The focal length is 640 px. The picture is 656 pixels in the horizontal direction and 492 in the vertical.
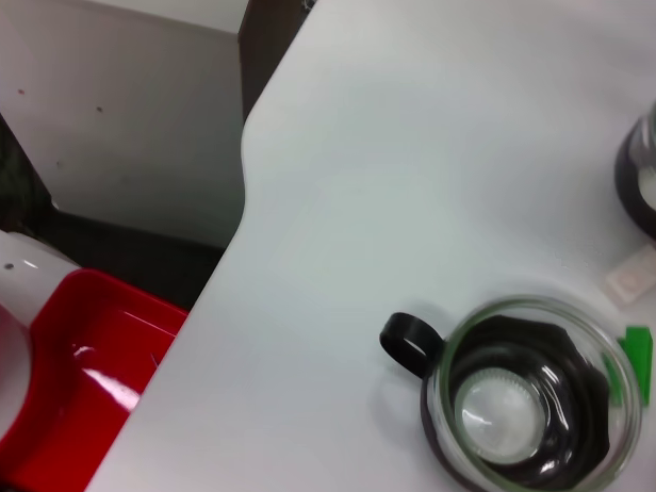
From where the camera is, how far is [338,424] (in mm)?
274

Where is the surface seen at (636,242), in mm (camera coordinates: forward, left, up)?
(319, -152, 2)

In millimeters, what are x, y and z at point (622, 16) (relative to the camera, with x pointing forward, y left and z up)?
(380, -172, 134)

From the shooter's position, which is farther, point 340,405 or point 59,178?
point 59,178

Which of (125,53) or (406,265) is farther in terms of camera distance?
(125,53)

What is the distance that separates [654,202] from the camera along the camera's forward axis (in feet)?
1.002

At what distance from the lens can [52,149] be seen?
32.89 inches

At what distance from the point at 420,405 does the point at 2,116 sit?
29.08 inches

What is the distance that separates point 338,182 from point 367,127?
0.037 meters

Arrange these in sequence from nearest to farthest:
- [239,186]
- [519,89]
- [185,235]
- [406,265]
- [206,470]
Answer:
1. [206,470]
2. [406,265]
3. [519,89]
4. [239,186]
5. [185,235]

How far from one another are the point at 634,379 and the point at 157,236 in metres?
0.864

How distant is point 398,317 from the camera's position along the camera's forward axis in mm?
262

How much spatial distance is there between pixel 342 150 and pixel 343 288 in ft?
0.245

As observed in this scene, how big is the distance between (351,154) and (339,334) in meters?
0.095

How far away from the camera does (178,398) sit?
275 mm

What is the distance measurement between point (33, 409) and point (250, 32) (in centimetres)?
44.2

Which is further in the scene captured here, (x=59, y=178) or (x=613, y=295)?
(x=59, y=178)

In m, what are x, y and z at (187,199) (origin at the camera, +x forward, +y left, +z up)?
(0.890, 0.192, 0.064)

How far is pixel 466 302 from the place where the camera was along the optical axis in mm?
300

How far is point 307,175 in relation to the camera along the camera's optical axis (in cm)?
32.3

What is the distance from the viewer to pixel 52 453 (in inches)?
28.02

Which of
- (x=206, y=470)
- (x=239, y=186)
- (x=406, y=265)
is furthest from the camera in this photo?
(x=239, y=186)

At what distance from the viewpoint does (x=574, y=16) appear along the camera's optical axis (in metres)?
0.377
